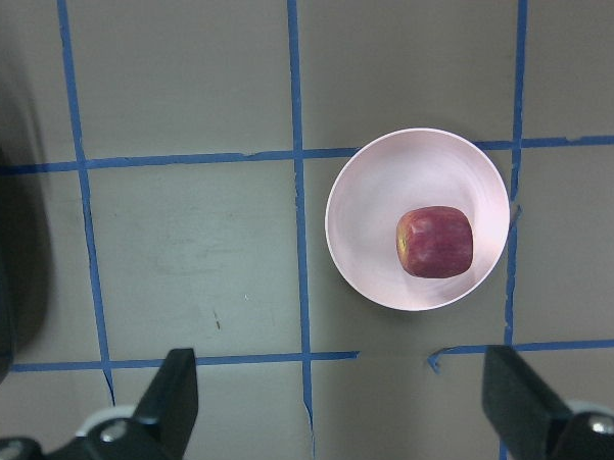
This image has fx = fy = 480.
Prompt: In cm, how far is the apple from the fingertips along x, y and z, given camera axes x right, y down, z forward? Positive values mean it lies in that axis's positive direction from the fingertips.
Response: 11.3, -4.6, 30.2

